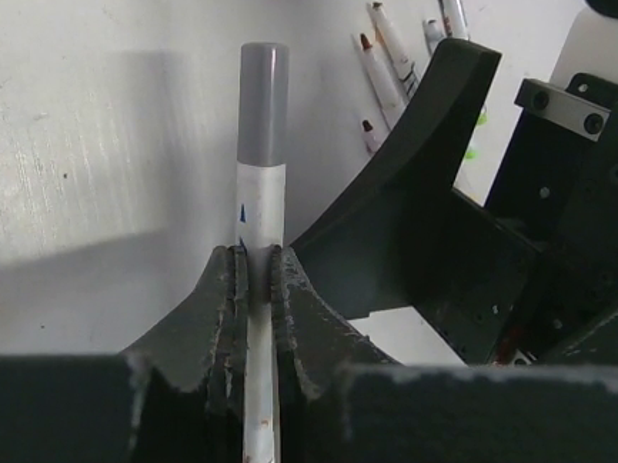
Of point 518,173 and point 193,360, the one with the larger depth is point 518,173.
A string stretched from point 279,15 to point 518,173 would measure 3.9 in.
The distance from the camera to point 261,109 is 5.3 in.
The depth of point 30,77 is 5.0 in.
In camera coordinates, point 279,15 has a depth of 7.8 in.
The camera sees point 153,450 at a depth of 1.3 in.
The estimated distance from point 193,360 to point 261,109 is 3.0 in.
